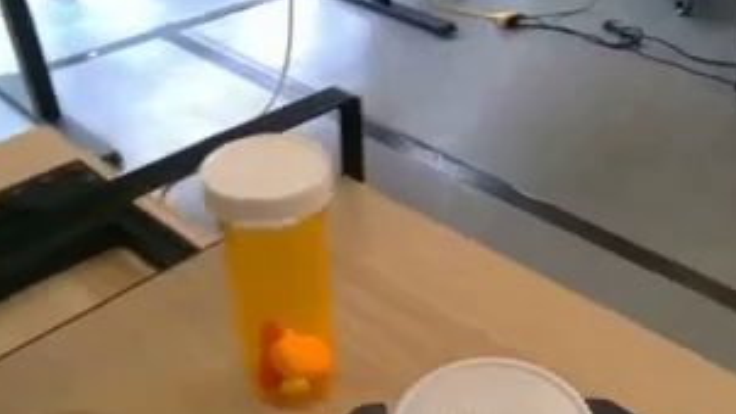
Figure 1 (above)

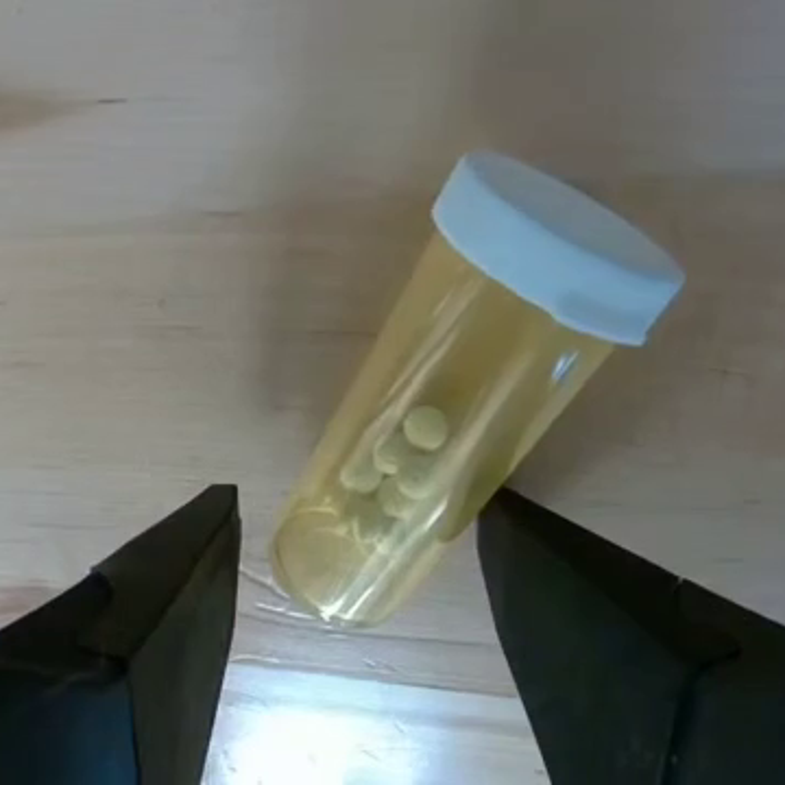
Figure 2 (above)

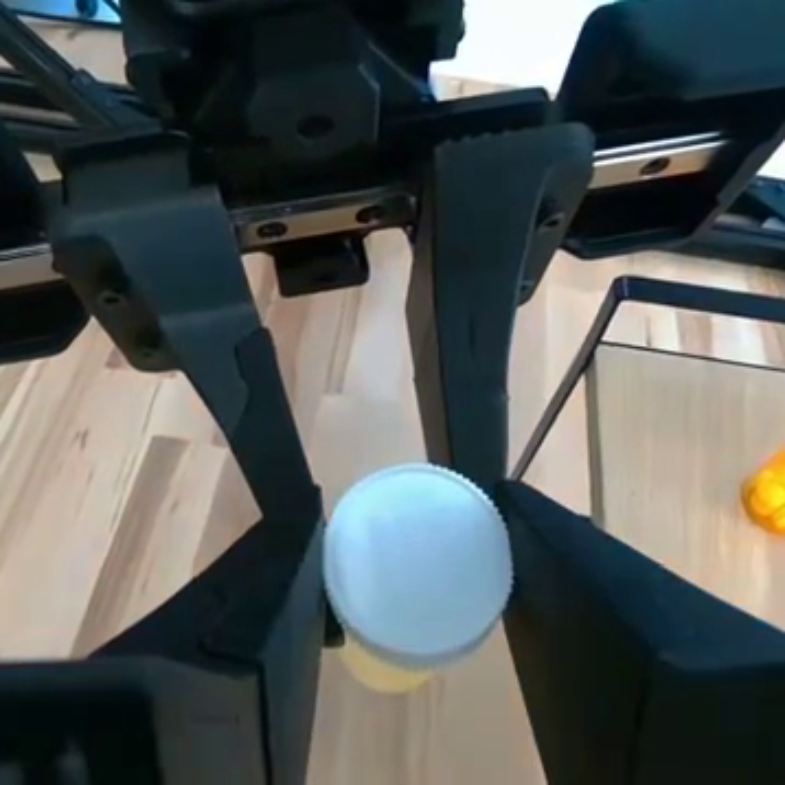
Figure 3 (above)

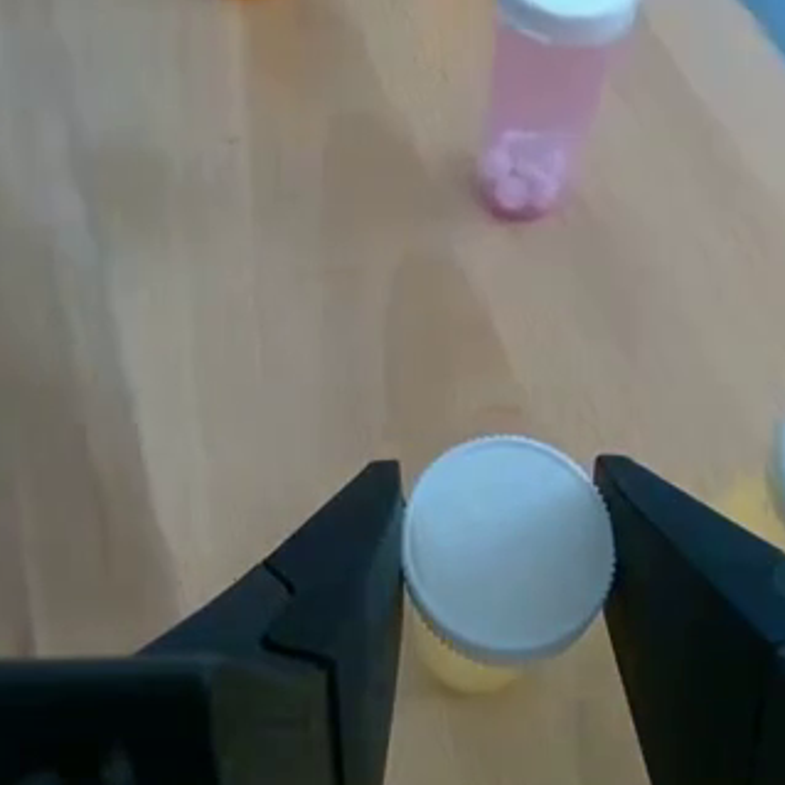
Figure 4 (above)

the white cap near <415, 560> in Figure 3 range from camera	3.6 inches
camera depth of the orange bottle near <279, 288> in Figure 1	6.9 inches
